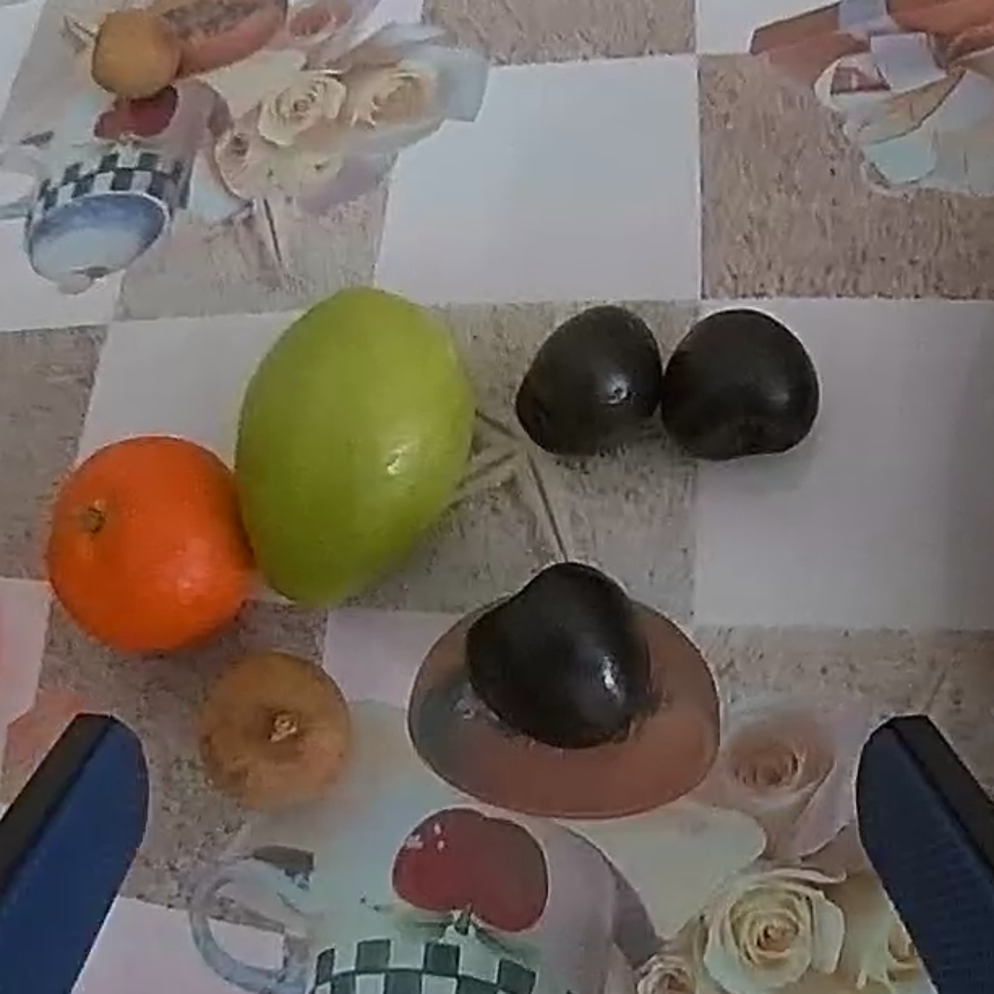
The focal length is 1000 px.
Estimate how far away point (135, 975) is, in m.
0.163
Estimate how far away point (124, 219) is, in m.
0.227
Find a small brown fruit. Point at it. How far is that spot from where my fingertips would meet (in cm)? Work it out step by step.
Where the fingertips would meet: pixel (503, 732), depth: about 12.9 cm
Small brown fruit: pixel (278, 730), depth: about 15.1 cm
Ahead = object depth - fingertip depth = 15.1 - 12.9 = 2.2 cm
Right of the fingertips: about -3.5 cm
Down from the fingertips: about 0.7 cm
Distance = sqrt(ahead^2 + right^2 + down^2) = sqrt(2.2^2 + (-3.5)^2 + 0.7^2) = 4.2 cm
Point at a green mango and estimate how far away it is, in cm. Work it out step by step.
Position in the image: (359, 407)
Edge pixels: (254, 548), (445, 328)
Apparent size = sqrt((445 - 254)^2 + (548 - 328)^2) = 291 px
Real size: about 4.8 cm
Depth = focal length * real size / apparent size = 1000 * 4.8 / 291 = 16.5 cm
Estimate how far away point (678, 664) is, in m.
0.162
